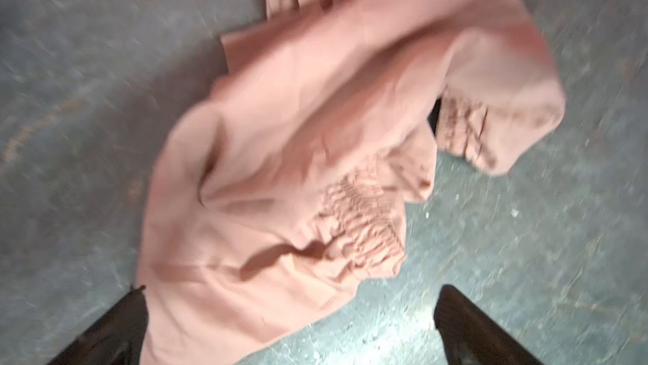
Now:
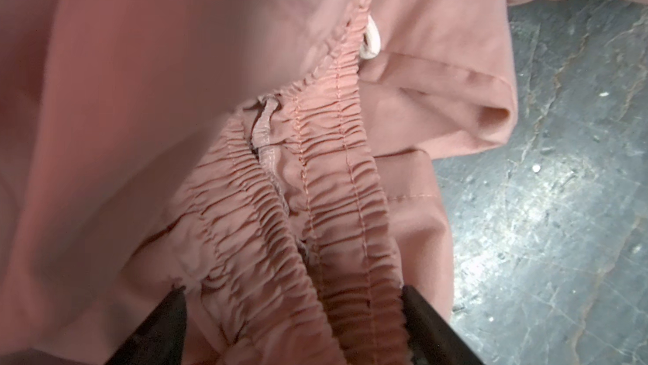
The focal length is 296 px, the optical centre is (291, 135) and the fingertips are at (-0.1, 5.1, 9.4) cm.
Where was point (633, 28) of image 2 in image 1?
[472, 177]
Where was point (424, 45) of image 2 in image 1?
[407, 150]
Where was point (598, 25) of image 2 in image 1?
[461, 170]
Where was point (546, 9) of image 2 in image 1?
[446, 156]
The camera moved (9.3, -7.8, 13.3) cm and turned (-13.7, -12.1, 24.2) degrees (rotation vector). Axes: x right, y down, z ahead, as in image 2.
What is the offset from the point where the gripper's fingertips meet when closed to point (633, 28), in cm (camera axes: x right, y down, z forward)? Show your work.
Match in image 1: (472, 177)
Lens distortion: small
With the camera's turn undone = (472, 177) rotated by (13.7, 12.1, -24.2) degrees = (563, -1)
Disparity in x = 563 - 633 = -70 px
Pixels from centre = 563 - 291 = 272 px
Depth = (focal length · move right - pixels from centre · move ahead) / disparity = (296 · 9.3 - 272 · 13.3) / (-70) = (2752.8 - 3617.6) / (-70) = -864.8 / (-70) = 12.4 cm
Right of the camera ≈ 14.4 cm
Down from the camera ≈ -4.2 cm
Offset = (right, down, depth) - fingertips = (14.4, -4.2, 12.4) - (-0.1, 5.1, 9.4) = (14.5, -9.3, 3.0) cm
Is that point where the fingertips would close? no
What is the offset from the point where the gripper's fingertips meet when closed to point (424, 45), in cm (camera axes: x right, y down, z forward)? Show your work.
Match in image 1: (407, 150)
Lens distortion: small, but non-square pixels can throw off triangulation
Depth by eye ≈ 10.8 cm
Right of the camera ≈ 4.9 cm
Down from the camera ≈ -3.1 cm
Offset = (right, down, depth) - fingertips = (4.9, -3.1, 10.8) - (-0.1, 5.1, 9.4) = (5.0, -8.2, 1.4) cm
Is that point where the fingertips would close? no
